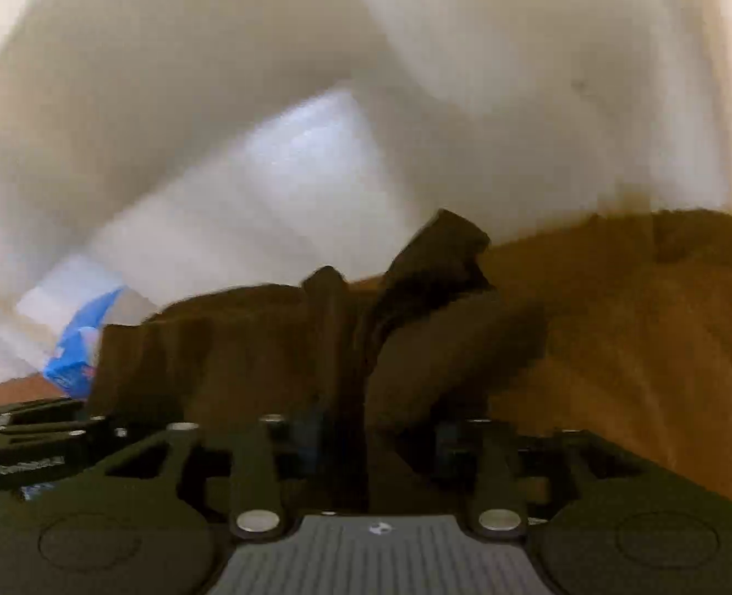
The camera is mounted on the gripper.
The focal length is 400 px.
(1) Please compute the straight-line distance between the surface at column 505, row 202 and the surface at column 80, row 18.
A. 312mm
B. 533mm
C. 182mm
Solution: A
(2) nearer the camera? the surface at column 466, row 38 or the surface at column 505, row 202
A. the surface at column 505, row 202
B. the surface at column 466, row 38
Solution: B
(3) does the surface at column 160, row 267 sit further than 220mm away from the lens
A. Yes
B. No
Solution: A
